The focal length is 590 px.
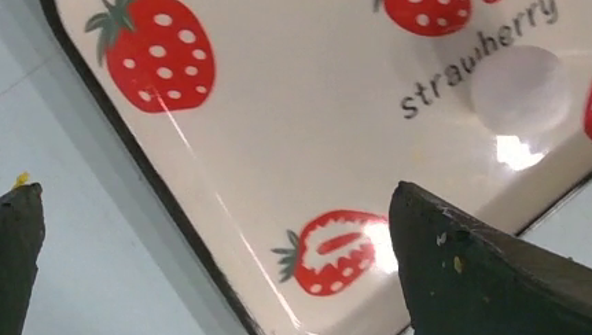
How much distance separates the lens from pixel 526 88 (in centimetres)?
28.7

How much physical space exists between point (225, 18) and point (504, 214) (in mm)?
202

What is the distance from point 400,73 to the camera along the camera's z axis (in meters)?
0.292

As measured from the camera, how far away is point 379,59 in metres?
0.284

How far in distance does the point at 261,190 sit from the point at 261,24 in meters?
0.076

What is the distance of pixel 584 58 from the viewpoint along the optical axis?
13.79 inches

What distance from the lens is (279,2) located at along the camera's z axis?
250mm

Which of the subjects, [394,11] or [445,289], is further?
[394,11]

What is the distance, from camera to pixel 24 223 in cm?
12.8

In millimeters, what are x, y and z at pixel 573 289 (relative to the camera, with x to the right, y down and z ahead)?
(38, 17, 88)

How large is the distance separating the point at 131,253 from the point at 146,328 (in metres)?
0.040

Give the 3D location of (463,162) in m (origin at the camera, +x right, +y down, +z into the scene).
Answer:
(0.088, -0.003, 0.329)

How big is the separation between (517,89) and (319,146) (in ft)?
0.316

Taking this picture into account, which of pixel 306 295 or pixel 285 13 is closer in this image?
pixel 285 13

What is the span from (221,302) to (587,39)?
0.813 ft

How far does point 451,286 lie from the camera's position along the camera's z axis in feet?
0.380

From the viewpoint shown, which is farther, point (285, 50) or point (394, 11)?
point (394, 11)

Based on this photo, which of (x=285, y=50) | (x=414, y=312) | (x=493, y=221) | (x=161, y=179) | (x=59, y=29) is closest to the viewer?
(x=414, y=312)

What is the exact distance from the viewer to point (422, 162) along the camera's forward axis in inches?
12.41

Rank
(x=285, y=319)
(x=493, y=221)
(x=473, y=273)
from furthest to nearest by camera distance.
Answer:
(x=493, y=221)
(x=285, y=319)
(x=473, y=273)

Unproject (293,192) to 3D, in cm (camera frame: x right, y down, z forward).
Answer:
(-0.2, 1.2, 28.2)

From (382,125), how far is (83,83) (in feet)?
0.476

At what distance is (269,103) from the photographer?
0.262m
